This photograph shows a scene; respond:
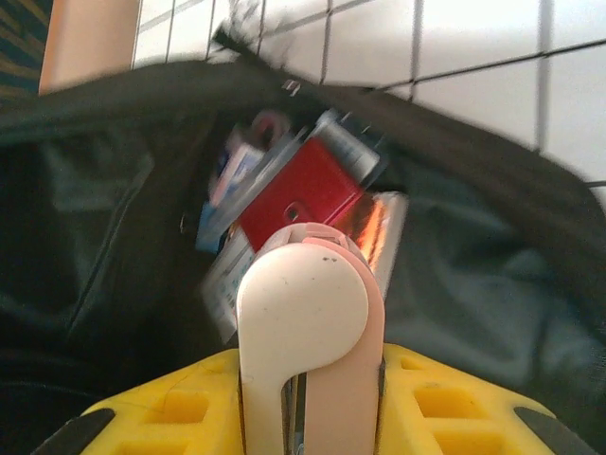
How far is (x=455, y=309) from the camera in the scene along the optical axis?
244 mm

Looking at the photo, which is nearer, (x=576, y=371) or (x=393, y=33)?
(x=576, y=371)

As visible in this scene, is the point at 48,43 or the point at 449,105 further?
the point at 48,43

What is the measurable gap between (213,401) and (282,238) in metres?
0.037

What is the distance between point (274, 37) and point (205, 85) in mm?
302

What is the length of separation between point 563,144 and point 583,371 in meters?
0.154

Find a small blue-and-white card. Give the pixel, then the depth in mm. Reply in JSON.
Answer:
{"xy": [228, 181], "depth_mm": 352}

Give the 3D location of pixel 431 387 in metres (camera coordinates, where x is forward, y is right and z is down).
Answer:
(0.069, 0.024, 0.029)

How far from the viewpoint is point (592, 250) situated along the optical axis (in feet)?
0.600

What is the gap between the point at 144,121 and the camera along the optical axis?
179mm

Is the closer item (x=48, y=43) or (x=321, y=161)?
(x=321, y=161)

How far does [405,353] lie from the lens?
84 millimetres

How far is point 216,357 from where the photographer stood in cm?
8.4

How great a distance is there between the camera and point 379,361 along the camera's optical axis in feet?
0.251

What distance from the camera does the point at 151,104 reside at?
175mm

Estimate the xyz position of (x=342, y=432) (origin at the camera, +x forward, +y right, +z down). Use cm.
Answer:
(7.8, 0.8, 4.2)

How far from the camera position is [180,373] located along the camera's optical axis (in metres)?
0.078

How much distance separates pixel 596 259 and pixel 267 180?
235 mm
